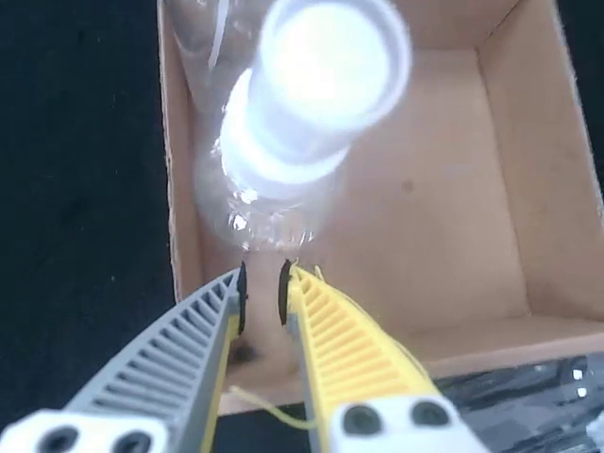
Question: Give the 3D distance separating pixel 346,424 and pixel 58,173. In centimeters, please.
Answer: 17.7 cm

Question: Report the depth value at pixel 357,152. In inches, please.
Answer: 8.5 in

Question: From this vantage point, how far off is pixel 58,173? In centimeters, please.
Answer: 19.7 cm

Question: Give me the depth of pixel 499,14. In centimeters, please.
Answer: 20.1 cm

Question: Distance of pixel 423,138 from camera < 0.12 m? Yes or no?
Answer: No

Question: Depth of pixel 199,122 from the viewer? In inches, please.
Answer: 8.2 in

